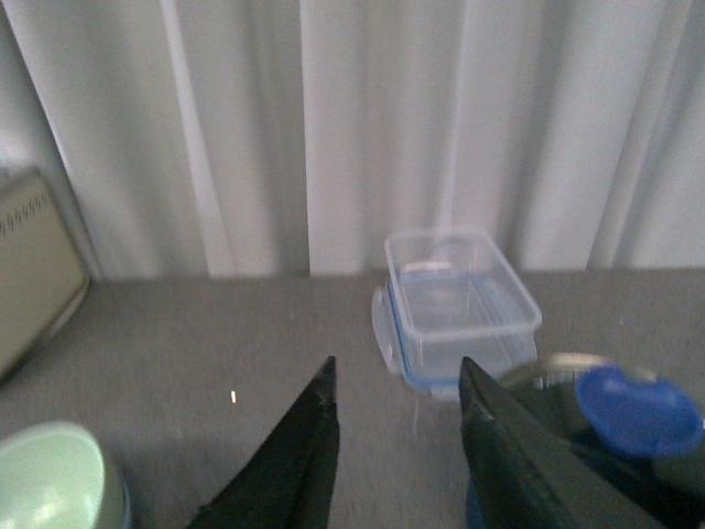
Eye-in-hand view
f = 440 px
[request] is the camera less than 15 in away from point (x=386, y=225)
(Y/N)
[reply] N
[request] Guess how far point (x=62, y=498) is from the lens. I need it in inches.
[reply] About 12.6 in
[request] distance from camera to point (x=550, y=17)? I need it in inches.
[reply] About 18.2 in
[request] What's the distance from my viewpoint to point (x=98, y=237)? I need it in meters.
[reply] About 0.589 m
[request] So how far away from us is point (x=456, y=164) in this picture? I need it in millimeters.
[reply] About 544 mm
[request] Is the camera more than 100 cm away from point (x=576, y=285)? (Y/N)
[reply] N
